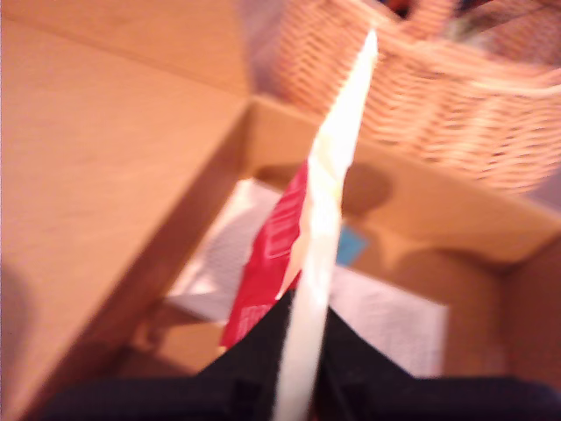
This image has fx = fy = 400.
Query: Using depth, how far is point column 18, row 357 from point column 355, row 295? (Unit: mm) Digits only.
Result: 173
Query: If you measured from the camera, would point column 464, row 286 or point column 274, row 30 be closer?
Result: point column 464, row 286
Query: For my depth test, please say which of point column 18, row 357 and point column 355, row 295 is the farther object.
Result: point column 355, row 295
Query: How much farther into the scene does point column 187, row 328 lie than point column 101, row 261? (Unit: mm) Digits only.
Result: 52
Query: Give an estimate of the distance between point column 187, row 328 and point column 500, row 53. (Unit: mm) Digits only.
Result: 312
Query: depth of point column 500, row 53
(Unit: mm) Digits only.
Result: 318
Query: Can you measure point column 274, row 30 to point column 101, row 261? (Unit: mm) Digits only.
Result: 320
